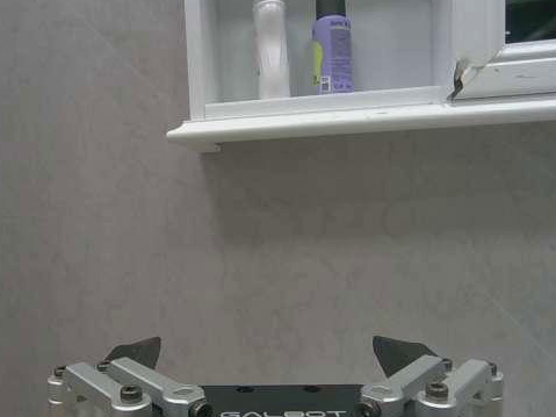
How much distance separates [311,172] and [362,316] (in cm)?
19.3

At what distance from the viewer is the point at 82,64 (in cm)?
60.5

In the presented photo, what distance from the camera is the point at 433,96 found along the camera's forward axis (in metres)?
0.467

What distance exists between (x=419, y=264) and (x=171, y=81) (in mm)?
390

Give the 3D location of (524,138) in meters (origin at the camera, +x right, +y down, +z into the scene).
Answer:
(0.285, -0.080, 0.555)

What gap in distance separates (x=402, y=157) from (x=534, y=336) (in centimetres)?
26.8

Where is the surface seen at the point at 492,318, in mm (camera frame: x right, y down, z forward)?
(260, 135, 563)

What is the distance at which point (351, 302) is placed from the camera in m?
0.578

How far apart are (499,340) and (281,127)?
37.4 cm

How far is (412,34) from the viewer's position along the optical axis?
570 mm

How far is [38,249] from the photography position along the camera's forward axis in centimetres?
61.7

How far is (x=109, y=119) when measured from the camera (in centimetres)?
60.3

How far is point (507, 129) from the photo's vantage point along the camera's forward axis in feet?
1.825

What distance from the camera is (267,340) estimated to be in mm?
590

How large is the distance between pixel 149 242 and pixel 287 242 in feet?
0.609

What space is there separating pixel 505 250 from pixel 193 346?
411mm

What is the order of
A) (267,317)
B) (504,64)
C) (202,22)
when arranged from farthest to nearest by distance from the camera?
(267,317)
(202,22)
(504,64)

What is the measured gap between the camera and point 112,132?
603 millimetres

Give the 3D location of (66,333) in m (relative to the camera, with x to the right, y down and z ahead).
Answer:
(-0.301, 0.178, 0.617)

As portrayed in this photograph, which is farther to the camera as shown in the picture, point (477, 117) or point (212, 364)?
point (212, 364)

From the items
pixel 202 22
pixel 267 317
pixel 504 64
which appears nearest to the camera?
pixel 504 64

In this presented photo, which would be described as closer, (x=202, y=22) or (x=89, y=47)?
(x=202, y=22)
